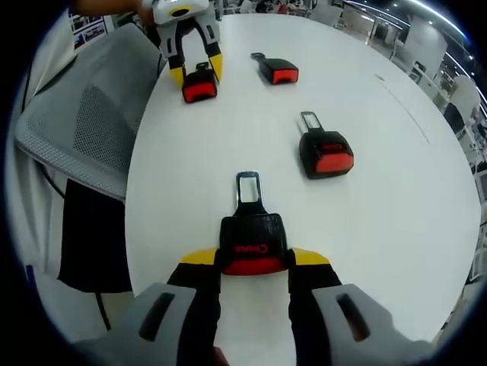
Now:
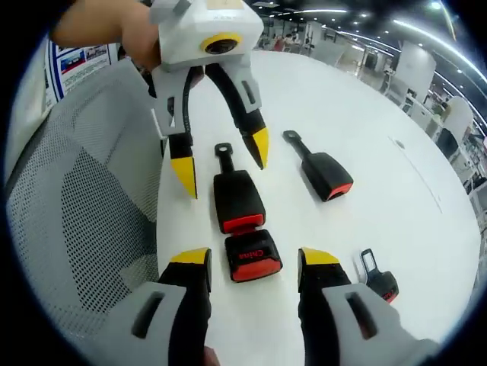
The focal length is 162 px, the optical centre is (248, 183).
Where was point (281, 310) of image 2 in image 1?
[215, 151]
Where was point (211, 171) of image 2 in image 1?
hidden
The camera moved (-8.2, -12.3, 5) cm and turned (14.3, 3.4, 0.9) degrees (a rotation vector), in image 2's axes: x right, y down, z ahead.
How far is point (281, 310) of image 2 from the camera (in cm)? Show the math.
Match in image 1: (215, 151)
Lens distortion: too large to triangulate
Depth ≈ 12.8 cm
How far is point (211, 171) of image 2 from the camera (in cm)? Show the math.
Match in image 1: hidden, so can't triangulate
Depth ≈ 25.5 cm
